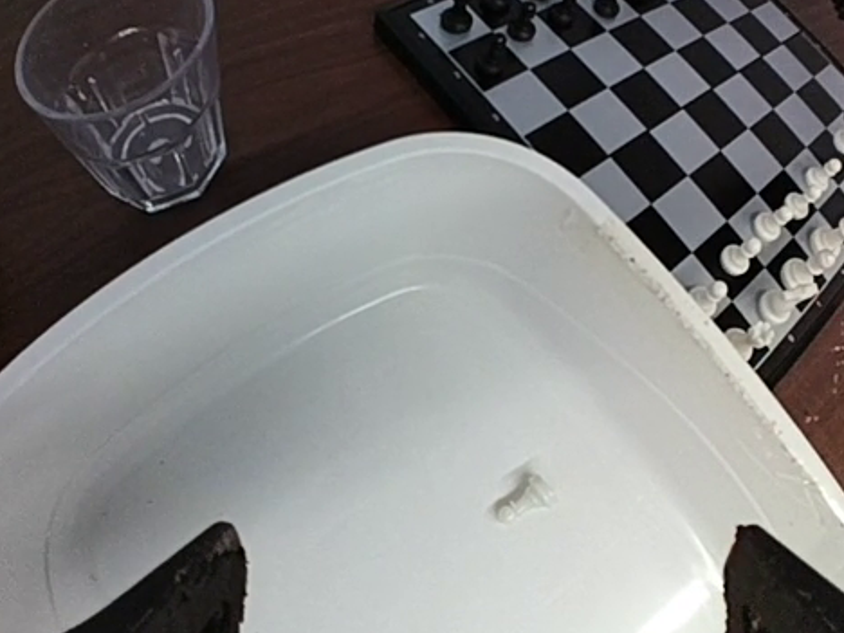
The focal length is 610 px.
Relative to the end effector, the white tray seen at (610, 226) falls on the right.
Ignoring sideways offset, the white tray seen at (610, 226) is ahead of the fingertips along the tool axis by 13cm.
